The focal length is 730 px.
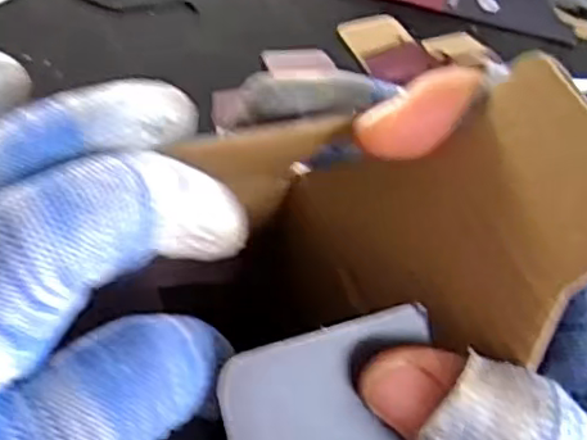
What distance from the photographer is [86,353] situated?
0.14 metres

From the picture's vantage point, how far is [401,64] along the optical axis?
1043 mm

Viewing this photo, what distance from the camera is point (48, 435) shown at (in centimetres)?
12.8

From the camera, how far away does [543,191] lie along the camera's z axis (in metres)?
0.15

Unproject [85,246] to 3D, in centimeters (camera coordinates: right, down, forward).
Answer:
(-3.6, 0.5, 12.4)

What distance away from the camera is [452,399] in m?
0.14

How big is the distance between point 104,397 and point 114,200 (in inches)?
1.46

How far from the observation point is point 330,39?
1077 millimetres

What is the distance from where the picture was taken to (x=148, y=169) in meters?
0.14

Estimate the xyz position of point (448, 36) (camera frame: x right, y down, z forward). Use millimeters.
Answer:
(217, -263, 1093)

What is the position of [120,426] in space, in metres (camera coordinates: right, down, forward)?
(-0.033, 0.039, 0.133)

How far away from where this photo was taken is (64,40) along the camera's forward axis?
1027mm

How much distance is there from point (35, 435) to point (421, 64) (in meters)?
0.97

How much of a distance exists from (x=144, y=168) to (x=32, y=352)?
0.04 m

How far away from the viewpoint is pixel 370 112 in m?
0.16

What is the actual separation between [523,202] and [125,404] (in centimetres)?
8.9

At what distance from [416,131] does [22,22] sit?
98.6 cm
